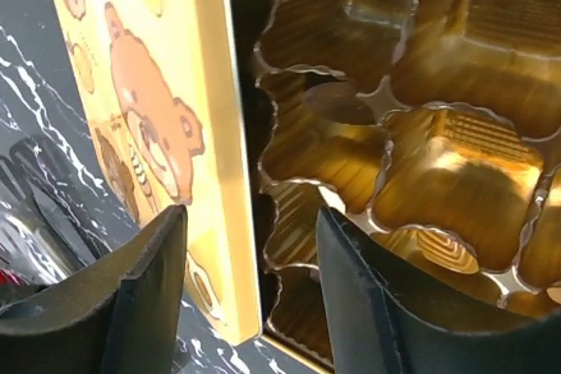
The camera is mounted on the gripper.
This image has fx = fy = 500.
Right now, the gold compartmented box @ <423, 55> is 7 centimetres from the gripper tips.
